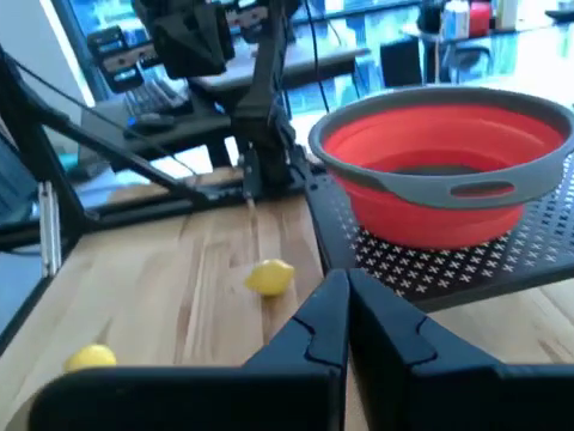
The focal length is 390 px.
(1) I'd like the distance from the camera to the spot at pixel 261,332. Round it. Write numbers in words.
Solution: forty-four centimetres
(2) closer one? the spot at pixel 366,346 / the spot at pixel 276,214
Solution: the spot at pixel 366,346
(3) Which is further off, the spot at pixel 437,31 or the spot at pixel 541,343?
Solution: the spot at pixel 437,31
(4) what is distance of the spot at pixel 374,24 to the camera
Round it. Write numbers in words.
Solution: three hundred forty-eight centimetres
(5) camera to the spot at pixel 562,266 distance pls
Round it. Write numbers in words.
Solution: twenty-five centimetres
